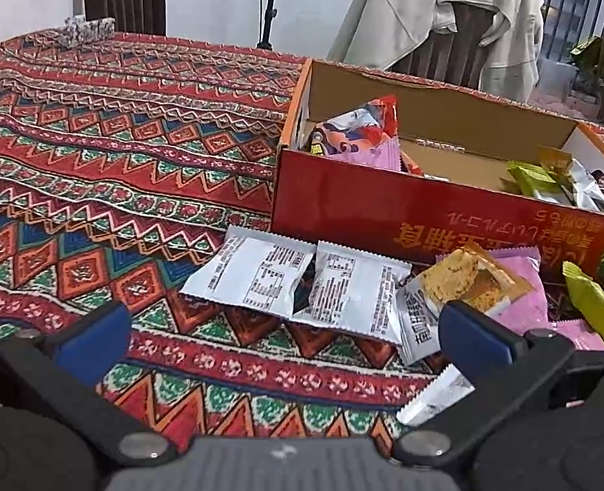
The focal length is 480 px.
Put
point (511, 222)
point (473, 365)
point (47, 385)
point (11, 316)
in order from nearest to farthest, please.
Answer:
point (47, 385) < point (473, 365) < point (11, 316) < point (511, 222)

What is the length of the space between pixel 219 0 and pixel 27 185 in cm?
174.3

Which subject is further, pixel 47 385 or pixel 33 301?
pixel 33 301

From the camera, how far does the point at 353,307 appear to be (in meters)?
0.27

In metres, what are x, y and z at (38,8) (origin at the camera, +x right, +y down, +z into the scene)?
(-0.460, -0.400, 0.675)

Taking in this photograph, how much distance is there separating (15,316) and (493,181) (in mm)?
449

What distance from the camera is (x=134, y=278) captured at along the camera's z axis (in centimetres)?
28.8

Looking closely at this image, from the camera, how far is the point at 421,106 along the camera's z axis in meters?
0.50

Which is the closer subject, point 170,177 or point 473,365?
point 473,365

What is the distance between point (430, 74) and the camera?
4.114ft

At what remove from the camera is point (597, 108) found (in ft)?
11.01

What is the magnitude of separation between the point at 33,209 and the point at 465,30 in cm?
120.2

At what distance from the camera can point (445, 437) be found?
0.07 m

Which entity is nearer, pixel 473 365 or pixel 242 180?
pixel 473 365

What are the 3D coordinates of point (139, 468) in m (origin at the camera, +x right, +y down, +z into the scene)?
(-0.022, 0.031, 0.059)

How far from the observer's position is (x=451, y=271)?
0.28 m

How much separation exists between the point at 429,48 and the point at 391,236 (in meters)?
1.07

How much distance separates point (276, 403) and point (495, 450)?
18.6cm

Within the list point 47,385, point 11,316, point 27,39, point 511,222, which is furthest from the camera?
point 27,39

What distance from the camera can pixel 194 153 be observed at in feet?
1.40

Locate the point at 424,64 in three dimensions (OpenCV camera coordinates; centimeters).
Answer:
(34.4, -49.1, 124.1)

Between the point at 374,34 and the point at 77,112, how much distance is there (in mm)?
946

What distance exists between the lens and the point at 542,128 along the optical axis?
49.8 cm
